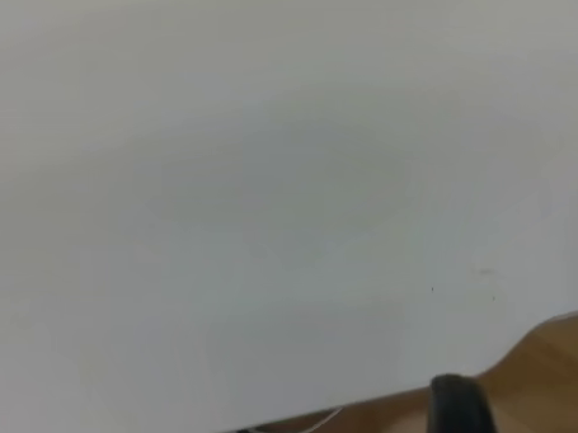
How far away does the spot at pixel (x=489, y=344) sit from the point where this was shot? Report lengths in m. Depth: 0.433 m.
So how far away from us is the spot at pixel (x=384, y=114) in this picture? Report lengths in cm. Estimated at 47.8 cm.
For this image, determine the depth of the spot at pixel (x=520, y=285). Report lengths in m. It's 0.441 m away.
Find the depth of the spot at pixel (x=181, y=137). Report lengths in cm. 48.5 cm from the camera.
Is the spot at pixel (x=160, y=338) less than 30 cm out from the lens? no
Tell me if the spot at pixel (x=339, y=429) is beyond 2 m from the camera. no
